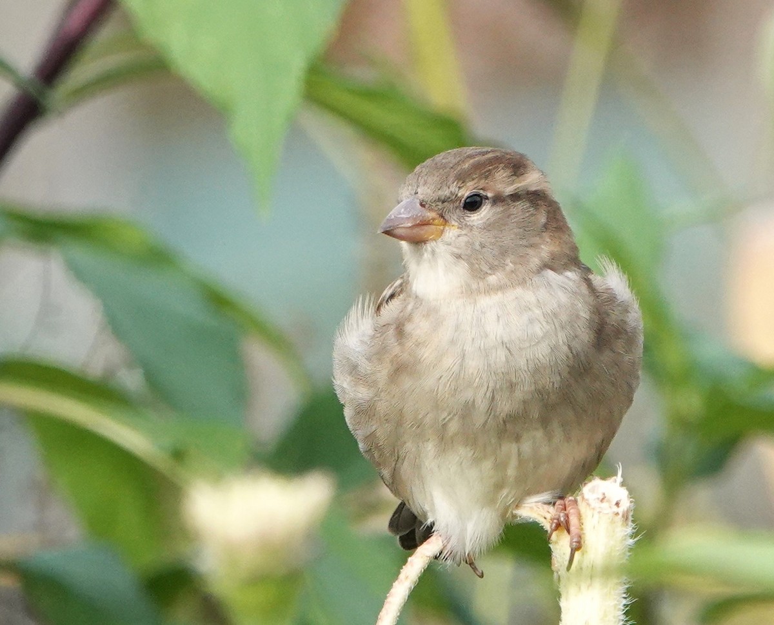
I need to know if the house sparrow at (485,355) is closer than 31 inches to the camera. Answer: Yes.
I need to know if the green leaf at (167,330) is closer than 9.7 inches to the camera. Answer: No.
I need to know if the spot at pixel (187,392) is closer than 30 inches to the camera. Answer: Yes.
